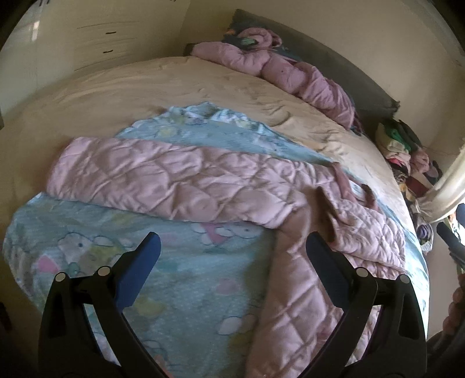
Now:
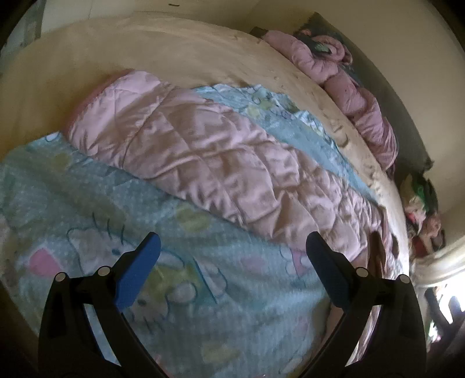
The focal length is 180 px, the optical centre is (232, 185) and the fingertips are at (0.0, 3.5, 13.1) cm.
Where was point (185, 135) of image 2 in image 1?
[105, 169]
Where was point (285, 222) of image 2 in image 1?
[178, 202]
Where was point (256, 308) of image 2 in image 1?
[170, 269]
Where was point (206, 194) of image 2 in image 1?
[117, 199]
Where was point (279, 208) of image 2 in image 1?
[173, 195]
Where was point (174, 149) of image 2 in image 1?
[98, 180]
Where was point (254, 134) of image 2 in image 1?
[156, 150]
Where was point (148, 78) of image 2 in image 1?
[82, 141]
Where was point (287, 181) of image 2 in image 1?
[183, 174]
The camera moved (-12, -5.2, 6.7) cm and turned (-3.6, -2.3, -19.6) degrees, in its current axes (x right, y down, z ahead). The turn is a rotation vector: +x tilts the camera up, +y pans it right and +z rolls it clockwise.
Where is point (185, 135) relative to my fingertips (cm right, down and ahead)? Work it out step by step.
Match in image 1: (105, 169)
Lens distortion: too large to triangulate
Depth ≈ 15.7 cm
Right of the camera ≈ -4.3 cm
Down from the camera ≈ -4.6 cm
From the fingertips = (right, down, depth) - fingertips = (-4.3, -4.6, 15.7) - (0.0, 3.5, 13.1) = (-4.3, -8.1, 2.6) cm
Would closing now pinch that exact spot? no
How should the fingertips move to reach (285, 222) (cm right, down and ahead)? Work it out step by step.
Match in image 1: (178, 202)
Lens distortion: small
Corrected for the turn = (178, 202) rotated by (3.6, 2.3, 19.6) degrees = (185, 173)
Disparity in x = 185 - 285 = -100 px
Pixels from centre = 185 - 232 = -47 px
Depth = (focal length × move right - pixels from centre × move ahead) / disparity = (180 × (-12) - (-47) × 6.7) / (-100) = (-2160 - (-314.9)) / (-100) = -1845.1 / (-100) = 18.5 cm
Right of the camera ≈ 5.7 cm
Down from the camera ≈ 3.9 cm
From the fingertips = (right, down, depth) - fingertips = (5.7, 3.9, 18.5) - (0.0, 3.5, 13.1) = (5.7, 0.4, 5.4) cm
Would closing now pinch that exact spot? no
